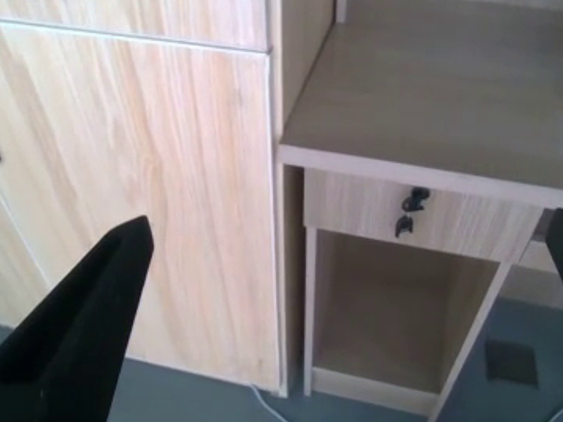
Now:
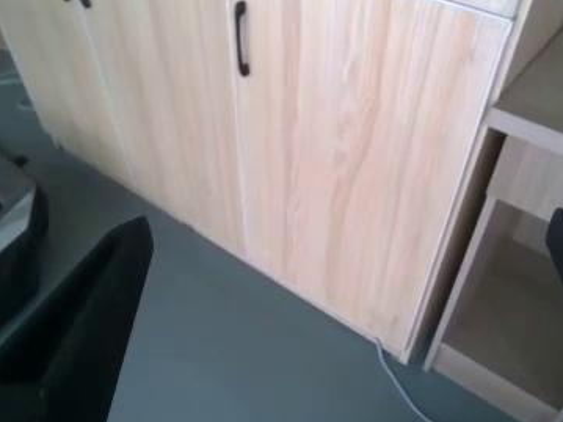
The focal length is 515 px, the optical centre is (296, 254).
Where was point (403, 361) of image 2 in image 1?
[283, 395]
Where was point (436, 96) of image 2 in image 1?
[218, 144]
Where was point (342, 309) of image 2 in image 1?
[204, 367]
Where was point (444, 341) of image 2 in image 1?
[315, 365]
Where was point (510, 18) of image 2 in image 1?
[264, 51]
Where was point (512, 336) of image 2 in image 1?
[376, 335]
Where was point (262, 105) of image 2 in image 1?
[31, 190]
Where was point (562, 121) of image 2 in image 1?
[352, 141]
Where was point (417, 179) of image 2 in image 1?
[230, 229]
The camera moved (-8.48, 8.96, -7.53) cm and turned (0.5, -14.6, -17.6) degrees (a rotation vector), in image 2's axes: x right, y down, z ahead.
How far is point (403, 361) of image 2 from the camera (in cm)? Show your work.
Match in image 1: (283, 395)
Lens distortion: small
Corrected for the turn = (283, 395) rotated by (-0.5, 14.6, 17.6) degrees = (370, 412)
Parallax in y = 412 - 361 = 51 px
Pixels from centre = 412 - 254 = 158 px
Depth = (focal length * move down - pixels from centre * move ahead) / parallax = (515 * 8.96 - 158 * (-7.53)) / 51 = (4614.4 - (-1189.74)) / 51 = 5804.14 / 51 = 113.8 cm
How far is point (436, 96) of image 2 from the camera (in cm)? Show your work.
Match in image 1: (218, 144)
Lens distortion: small
Corrected for the turn = (218, 144) rotated by (-0.5, 14.6, 17.6) degrees = (384, 150)
Parallax in y = 150 - 96 = 54 px
Pixels from centre = 150 - 254 = -104 px
Depth = (focal length * move down - pixels from centre * move ahead) / parallax = (515 * 8.96 - (-104) * (-7.53)) / 54 = (4614.4 - 783.12) / 54 = 3831.28 / 54 = 70.9 cm
